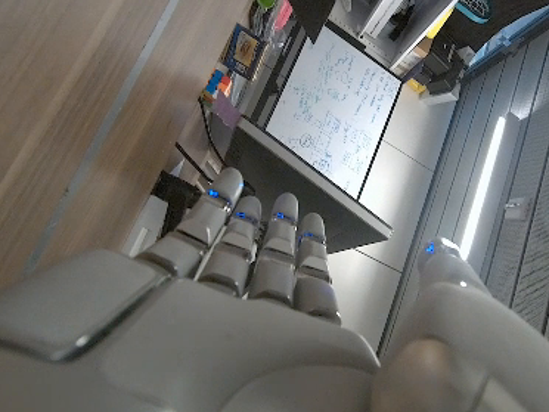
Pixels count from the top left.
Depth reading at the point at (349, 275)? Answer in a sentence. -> I'd estimate 8 feet.
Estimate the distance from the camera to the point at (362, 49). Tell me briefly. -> Depth: 8 feet.
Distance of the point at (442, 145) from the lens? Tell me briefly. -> Roughly 9 feet from the viewpoint.
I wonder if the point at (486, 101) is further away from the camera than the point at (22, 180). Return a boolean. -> true
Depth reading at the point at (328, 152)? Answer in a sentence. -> The depth is 7 feet.
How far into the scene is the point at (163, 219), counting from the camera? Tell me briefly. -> Maybe 2 feet.
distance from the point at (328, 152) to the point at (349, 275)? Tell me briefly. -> 3 feet or so.
